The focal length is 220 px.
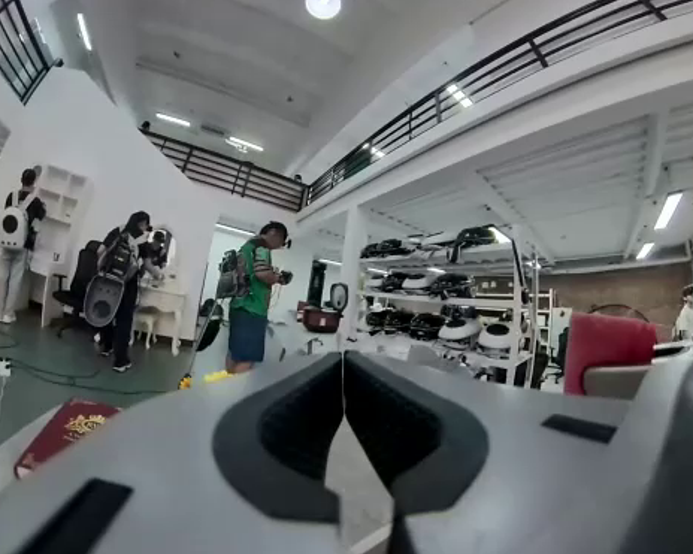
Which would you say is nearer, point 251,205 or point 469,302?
point 469,302

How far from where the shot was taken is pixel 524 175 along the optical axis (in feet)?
6.681

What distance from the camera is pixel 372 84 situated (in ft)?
10.591

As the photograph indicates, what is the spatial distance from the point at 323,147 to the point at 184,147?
9.883 feet

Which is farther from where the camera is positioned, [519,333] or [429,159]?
[429,159]

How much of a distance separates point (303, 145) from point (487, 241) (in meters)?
5.289

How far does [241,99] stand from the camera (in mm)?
4010

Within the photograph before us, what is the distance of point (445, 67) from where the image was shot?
8.053ft

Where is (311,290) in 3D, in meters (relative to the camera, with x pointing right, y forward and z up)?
(-0.916, 5.902, -0.362)

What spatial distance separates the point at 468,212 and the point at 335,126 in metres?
3.265

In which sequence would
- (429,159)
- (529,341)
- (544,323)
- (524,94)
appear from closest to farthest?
(524,94) → (529,341) → (429,159) → (544,323)

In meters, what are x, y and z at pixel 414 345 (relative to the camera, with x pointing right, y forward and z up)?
(0.488, 1.598, -0.502)

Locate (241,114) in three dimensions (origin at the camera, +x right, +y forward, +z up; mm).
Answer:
(-2591, 4324, 3927)

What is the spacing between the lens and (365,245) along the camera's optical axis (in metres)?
3.131

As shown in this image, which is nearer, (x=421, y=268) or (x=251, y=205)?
(x=421, y=268)

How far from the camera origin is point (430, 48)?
2.208 meters

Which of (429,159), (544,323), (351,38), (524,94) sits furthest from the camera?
(544,323)

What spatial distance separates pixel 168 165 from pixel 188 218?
82.1cm

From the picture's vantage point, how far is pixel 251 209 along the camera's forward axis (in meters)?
4.340

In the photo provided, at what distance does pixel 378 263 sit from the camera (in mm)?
2760

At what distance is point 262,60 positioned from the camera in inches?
126.22

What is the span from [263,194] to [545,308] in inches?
288.54

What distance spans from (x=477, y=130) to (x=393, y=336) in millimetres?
2117
